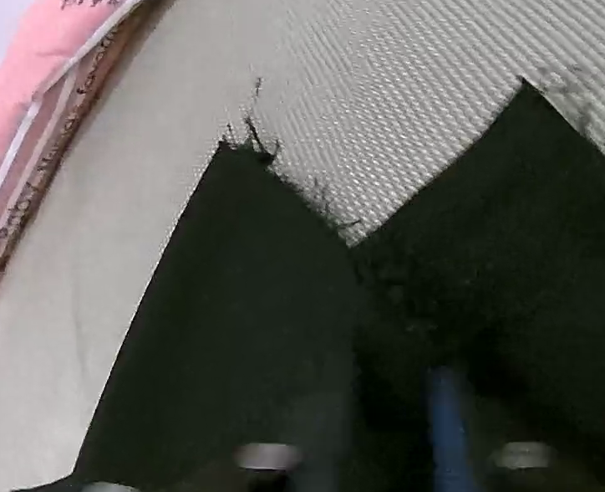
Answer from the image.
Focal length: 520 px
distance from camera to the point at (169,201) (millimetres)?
279

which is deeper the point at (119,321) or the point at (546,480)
point at (119,321)

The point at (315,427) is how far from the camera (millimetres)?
91

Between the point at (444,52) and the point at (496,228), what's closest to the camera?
point at (496,228)

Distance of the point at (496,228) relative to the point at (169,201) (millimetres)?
205

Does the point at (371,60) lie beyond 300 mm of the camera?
no

